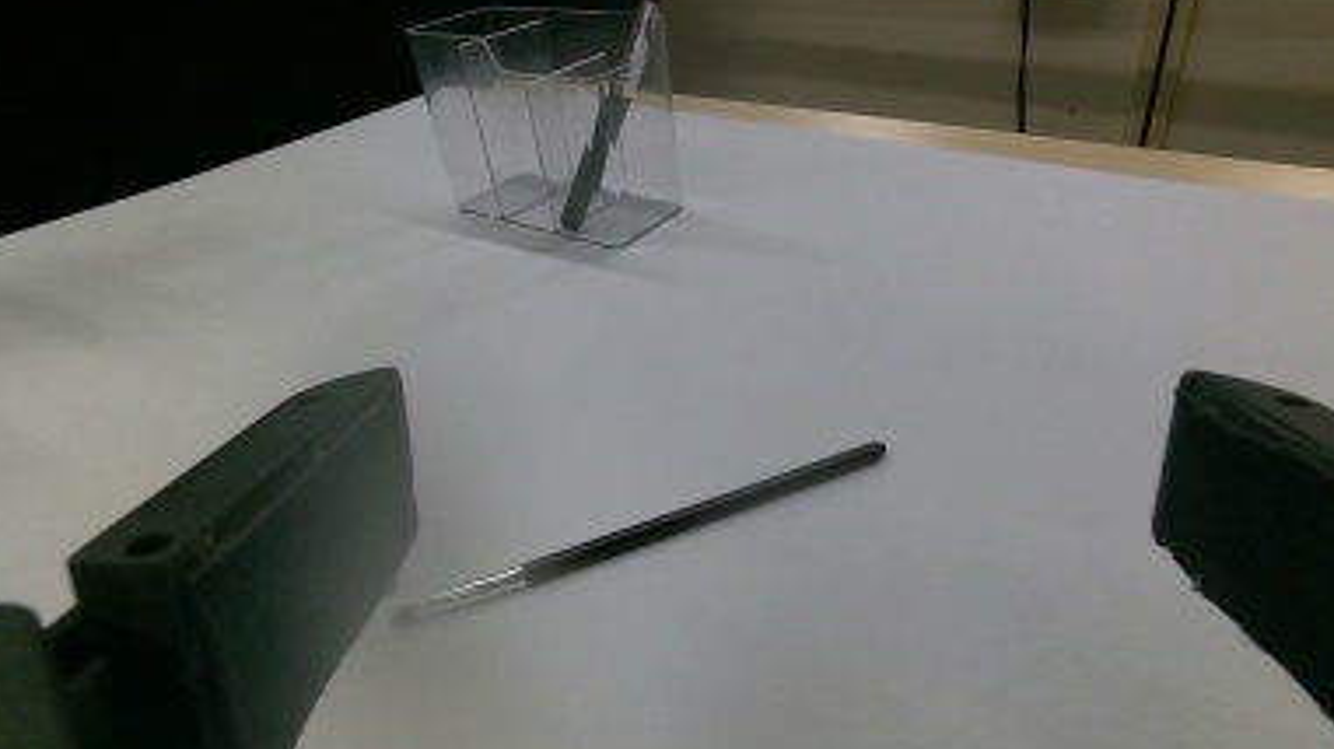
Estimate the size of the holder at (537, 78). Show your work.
True size ≈ 12.4 cm
Edges: (533, 7), (556, 233)
Size in pixels = √((556 − 533)² + (233 − 7)²) = 227 px
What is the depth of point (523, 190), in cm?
39.5
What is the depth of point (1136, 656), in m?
0.17
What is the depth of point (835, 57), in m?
1.58
